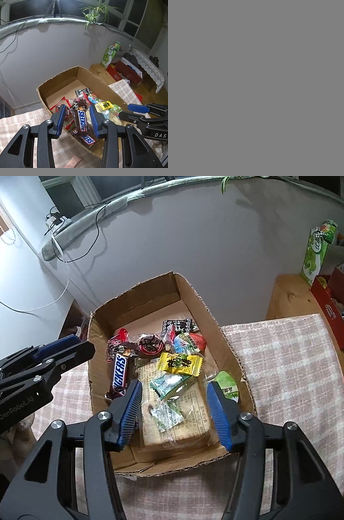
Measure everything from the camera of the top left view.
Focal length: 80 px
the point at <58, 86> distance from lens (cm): 24.7
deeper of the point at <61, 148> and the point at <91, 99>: point at <91, 99>
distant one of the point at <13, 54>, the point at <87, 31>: point at <87, 31>
